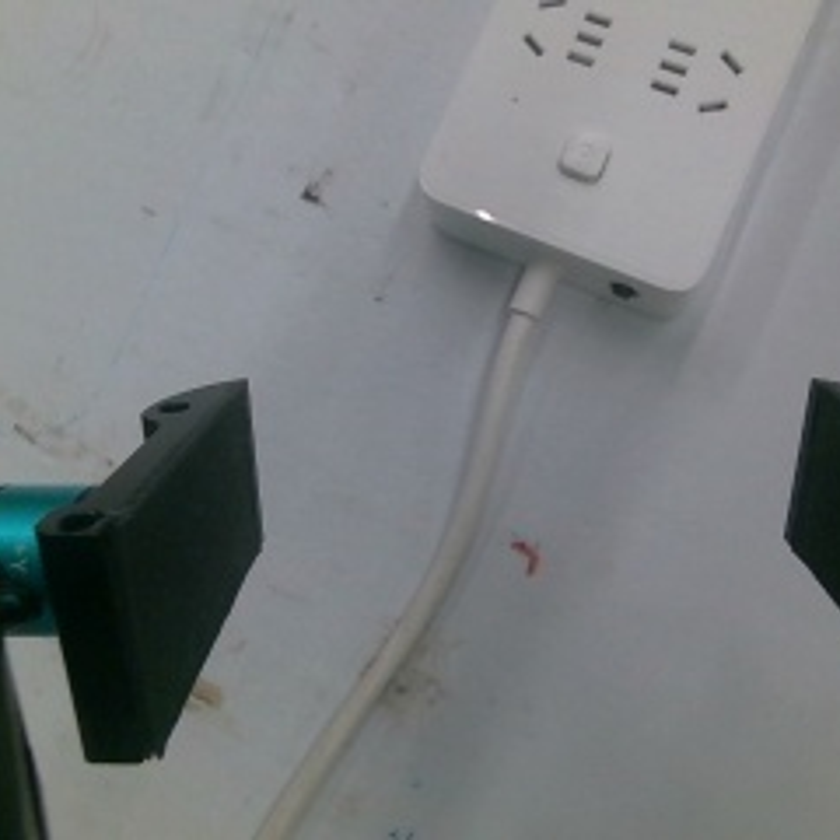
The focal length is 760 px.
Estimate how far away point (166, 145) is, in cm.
25.9
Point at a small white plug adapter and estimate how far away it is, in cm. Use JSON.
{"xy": [596, 159], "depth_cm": 20.8}
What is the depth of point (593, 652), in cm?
22.4
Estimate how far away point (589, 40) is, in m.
0.21
